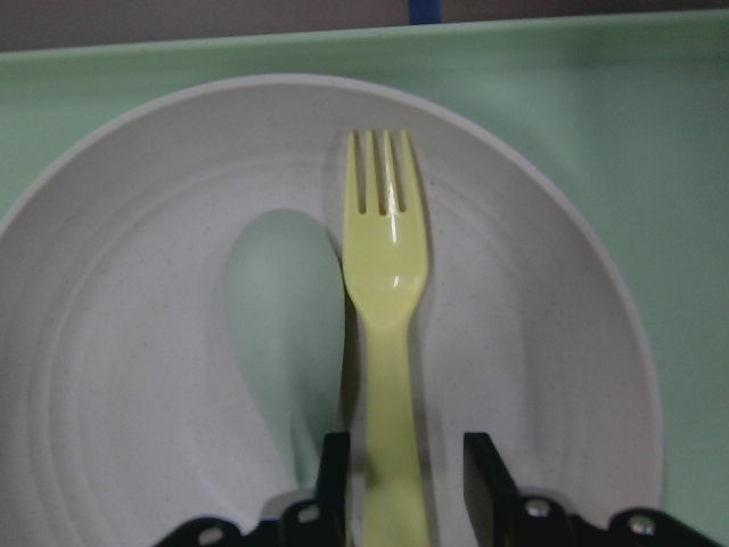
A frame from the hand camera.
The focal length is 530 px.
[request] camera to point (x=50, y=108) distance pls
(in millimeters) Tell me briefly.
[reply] Looking through the camera, point (x=50, y=108) is about 176 mm away.
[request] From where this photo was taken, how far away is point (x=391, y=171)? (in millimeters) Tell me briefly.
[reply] Looking through the camera, point (x=391, y=171) is about 157 mm away.
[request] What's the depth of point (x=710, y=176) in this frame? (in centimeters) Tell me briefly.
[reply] Point (x=710, y=176) has a depth from the camera of 16.4 cm.
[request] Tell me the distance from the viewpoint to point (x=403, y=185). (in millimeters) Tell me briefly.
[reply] The z-distance from the camera to point (x=403, y=185) is 158 mm.
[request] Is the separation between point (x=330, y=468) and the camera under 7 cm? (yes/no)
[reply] No
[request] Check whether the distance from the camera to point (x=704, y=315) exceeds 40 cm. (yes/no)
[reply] No
